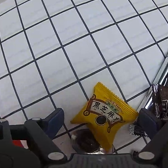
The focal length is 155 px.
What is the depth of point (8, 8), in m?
0.187
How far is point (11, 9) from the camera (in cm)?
18.7
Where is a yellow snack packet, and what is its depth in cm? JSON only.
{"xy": [104, 114], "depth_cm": 15.2}
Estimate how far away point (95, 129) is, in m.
0.150
